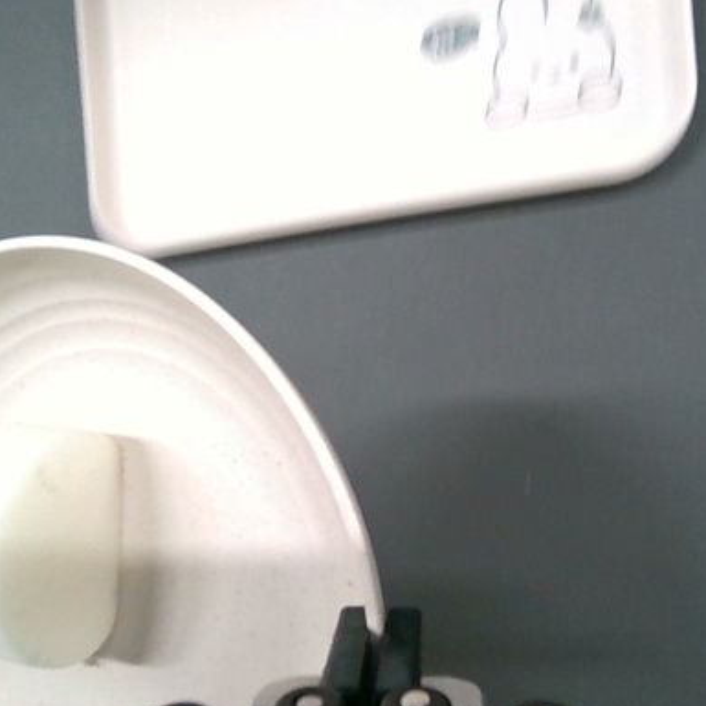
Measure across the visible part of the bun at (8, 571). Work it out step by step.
Actual span ≈ 5.4 cm
Edge pixels: (2, 660), (20, 424)
Span in pixels = √((20 - 2)² + (660 - 424)²) = 237 px
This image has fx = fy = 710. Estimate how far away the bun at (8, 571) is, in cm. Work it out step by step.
Distance = focal length · actual span / span in pixels = 710 · 5.4 / 237 = 16.2 cm
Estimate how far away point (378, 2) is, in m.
0.328
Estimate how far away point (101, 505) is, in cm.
17.6
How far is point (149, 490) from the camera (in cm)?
18.1
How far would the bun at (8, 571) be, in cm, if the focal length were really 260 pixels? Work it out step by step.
Distance = focal length · actual span / span in pixels = 260 · 5.4 / 237 = 5.9 cm
